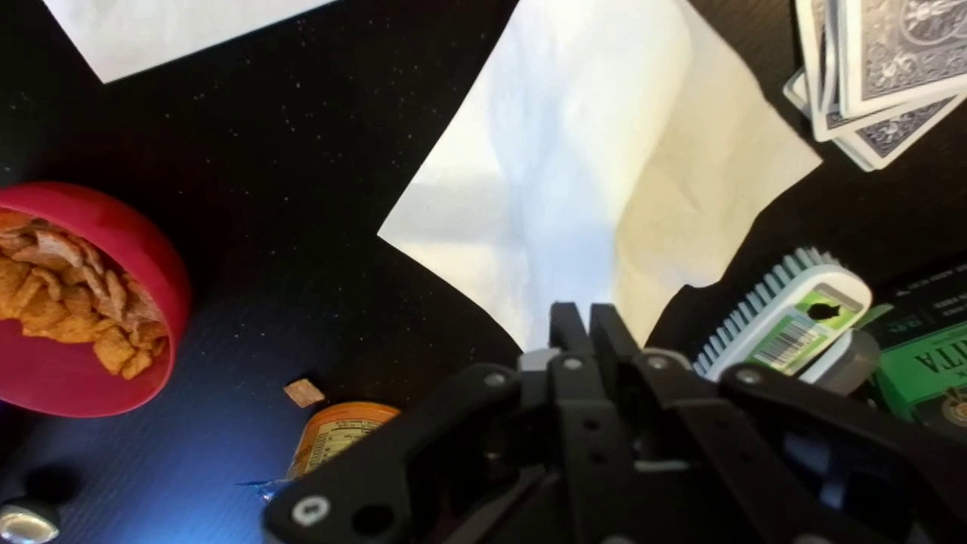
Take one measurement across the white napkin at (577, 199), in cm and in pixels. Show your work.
Actual size ≈ 16.6 cm
Opposite edges: (488, 313), (711, 28)
Apparent size = √((711 − 488)² + (313 − 28)²) = 362 px
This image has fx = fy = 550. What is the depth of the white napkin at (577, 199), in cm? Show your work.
Depth = focal length × actual size / apparent size = 550 × 16.6 / 362 = 25.2 cm
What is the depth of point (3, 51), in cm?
23.0
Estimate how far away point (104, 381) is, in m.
0.29
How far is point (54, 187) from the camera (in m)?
0.24
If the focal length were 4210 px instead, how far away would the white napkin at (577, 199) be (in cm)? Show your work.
Depth = focal length × actual size / apparent size = 4210 × 16.6 / 362 = 193.1 cm
